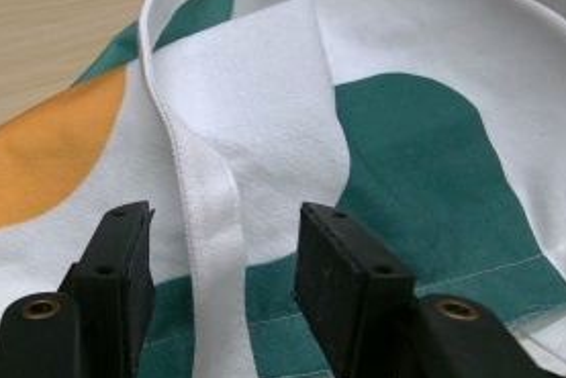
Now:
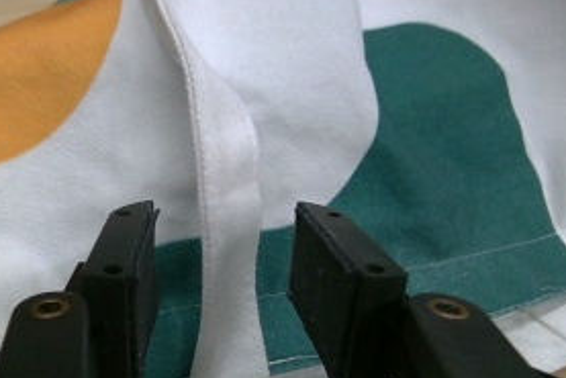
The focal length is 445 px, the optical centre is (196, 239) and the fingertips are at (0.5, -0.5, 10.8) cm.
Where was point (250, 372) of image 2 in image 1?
out of view
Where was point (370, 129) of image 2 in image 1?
[344, 172]
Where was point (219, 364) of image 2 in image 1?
out of view
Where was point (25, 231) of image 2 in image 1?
[52, 275]
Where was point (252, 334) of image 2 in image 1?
[244, 355]
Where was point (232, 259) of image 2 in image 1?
[220, 291]
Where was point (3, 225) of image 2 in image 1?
[33, 271]
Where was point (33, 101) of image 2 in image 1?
[56, 168]
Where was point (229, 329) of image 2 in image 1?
[223, 352]
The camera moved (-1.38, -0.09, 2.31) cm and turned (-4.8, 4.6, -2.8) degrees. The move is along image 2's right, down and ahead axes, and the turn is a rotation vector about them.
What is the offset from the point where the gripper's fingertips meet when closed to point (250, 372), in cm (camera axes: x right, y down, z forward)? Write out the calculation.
In image 1: out of view, so can't triangulate
Depth by eye: about 12.8 cm
Right of the camera = (x - centre x) * depth / focal length = (250 - 196) * 12.8 / 445 = 1.6 cm
Down from the camera = (y - centre y) * depth / focal length = (372 - 239) * 12.8 / 445 = 3.8 cm
Offset = (right, down, depth) - fingertips = (1.6, 3.8, 12.8) - (0.5, -0.5, 10.8) = (1.1, 4.3, 2.0) cm
Would the fingertips close on that exact spot? no
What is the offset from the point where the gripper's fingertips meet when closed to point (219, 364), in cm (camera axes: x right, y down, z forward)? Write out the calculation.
In image 1: out of view, so can't triangulate
Depth by eye: about 12.6 cm
Right of the camera = (x - centre x) * depth / focal length = (219 - 196) * 12.6 / 445 = 0.7 cm
Down from the camera = (y - centre y) * depth / focal length = (364 - 239) * 12.6 / 445 = 3.5 cm
Offset = (right, down, depth) - fingertips = (0.7, 3.5, 12.6) - (0.5, -0.5, 10.8) = (0.2, 4.0, 1.8) cm
Would the fingertips close on that exact spot? no
